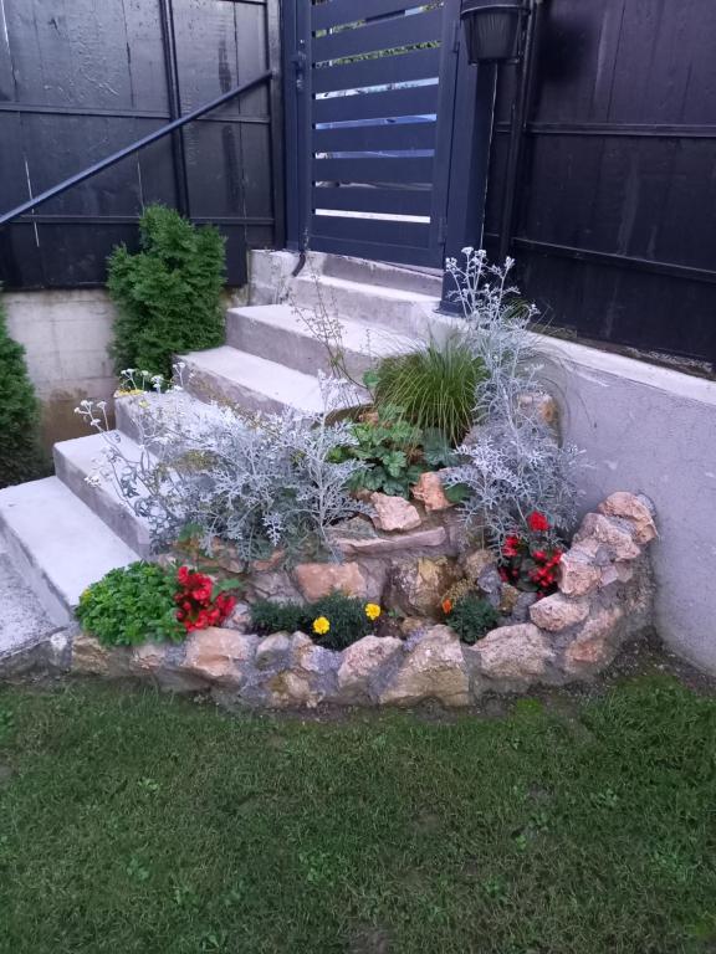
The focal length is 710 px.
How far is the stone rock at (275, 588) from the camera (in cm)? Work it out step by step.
Edge pixels: (250, 590), (298, 590)
Physical size ~ 19.4 cm
Apparent size = 298 - 250 = 48 px
Distance from the camera = focal length * physical size / apparent size = 710 * 19.4 / 48 = 287.0 cm
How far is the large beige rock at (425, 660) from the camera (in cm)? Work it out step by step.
Edge pixels: (380, 695), (470, 695)
Physical size ~ 32.1 cm
Apparent size = 470 - 380 = 90 px
Distance from the camera = focal length * physical size / apparent size = 710 * 32.1 / 90 = 253.2 cm
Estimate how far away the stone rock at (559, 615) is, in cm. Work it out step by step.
Edge pixels: (530, 621), (588, 601)
Physical size ~ 22.2 cm
Apparent size = sqrt((588 - 530)**2 + (621 - 601)**2) = 61 px
Distance from the camera = focal length * physical size / apparent size = 710 * 22.2 / 61 = 258.4 cm
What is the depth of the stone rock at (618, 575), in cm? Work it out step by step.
Edge pixels: (600, 578), (634, 570)
Physical size ~ 13.4 cm
Apparent size = sqrt((634 - 600)**2 + (578 - 570)**2) = 35 px
Distance from the camera = focal length * physical size / apparent size = 710 * 13.4 / 35 = 271.8 cm
